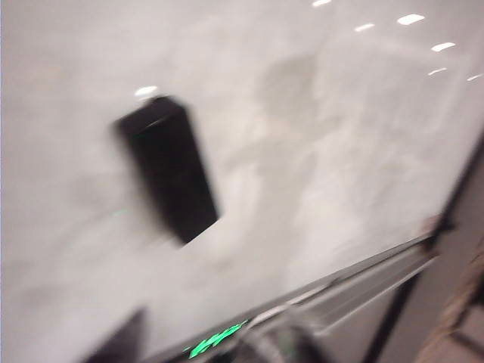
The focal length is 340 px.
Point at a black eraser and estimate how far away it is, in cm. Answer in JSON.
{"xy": [168, 168], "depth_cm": 25.4}
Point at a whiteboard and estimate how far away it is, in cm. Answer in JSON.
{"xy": [325, 151], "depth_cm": 44.3}
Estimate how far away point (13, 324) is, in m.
0.263
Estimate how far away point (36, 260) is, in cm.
25.5
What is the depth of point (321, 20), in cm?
33.2
